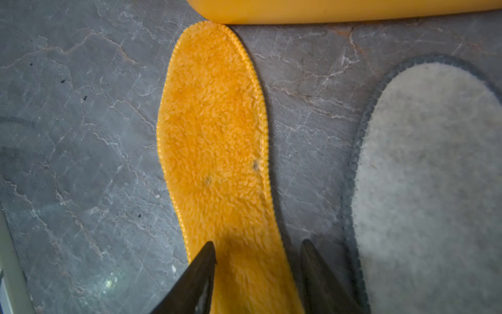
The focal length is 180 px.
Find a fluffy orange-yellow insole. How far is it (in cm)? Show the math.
Pixel: (211, 124)
Endpoints: (166, 183), (268, 164)
Span in pixels = √((268 − 166)² + (183 − 164)²) = 104 px
True span ≈ 6.8 cm
Depth = focal length × true span ÷ span in pixels = 180 × 6.8 ÷ 104 = 11.8 cm
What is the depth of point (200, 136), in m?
0.117
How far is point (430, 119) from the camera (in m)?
0.088
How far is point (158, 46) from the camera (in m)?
0.154
